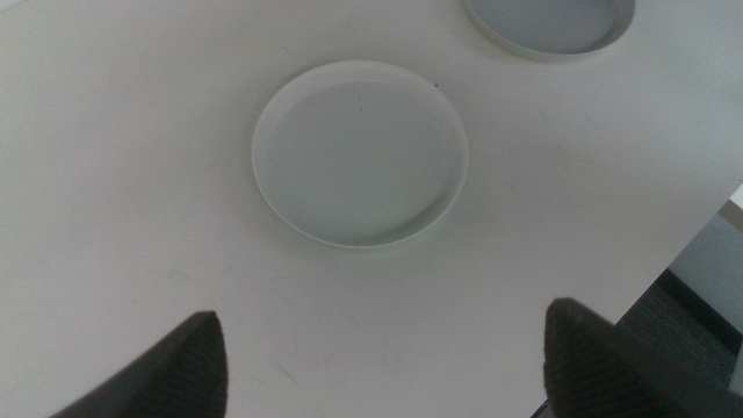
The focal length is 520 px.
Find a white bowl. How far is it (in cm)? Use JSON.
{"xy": [360, 138], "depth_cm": 48.4}
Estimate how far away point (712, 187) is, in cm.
47.7
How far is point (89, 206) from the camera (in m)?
0.443
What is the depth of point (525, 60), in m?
0.539
